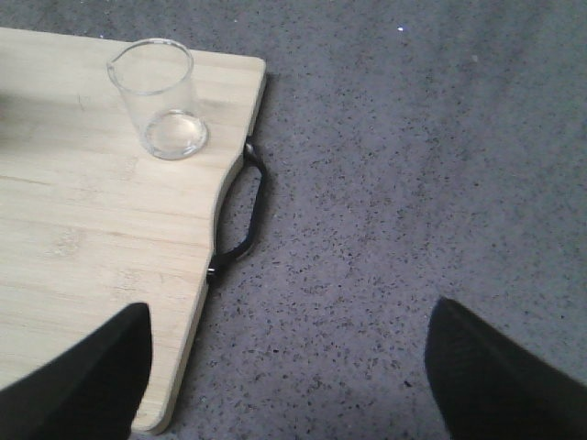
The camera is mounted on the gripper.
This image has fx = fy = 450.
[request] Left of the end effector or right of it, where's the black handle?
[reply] Left, as far as I can tell.
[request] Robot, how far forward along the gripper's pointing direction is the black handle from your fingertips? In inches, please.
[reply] About 5.4 in.
